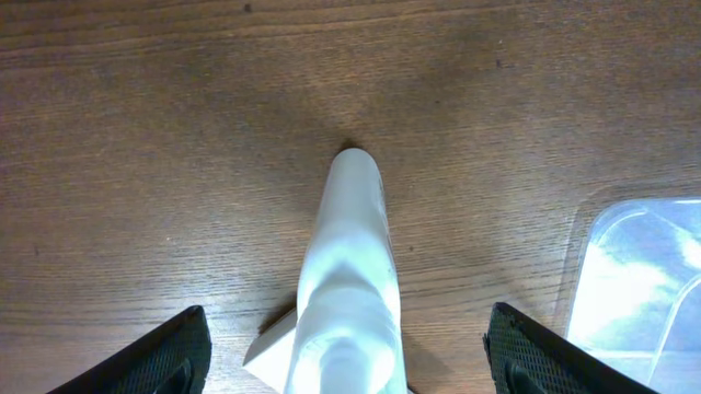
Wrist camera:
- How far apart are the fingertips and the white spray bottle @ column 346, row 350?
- About 1.6 cm straight-line.
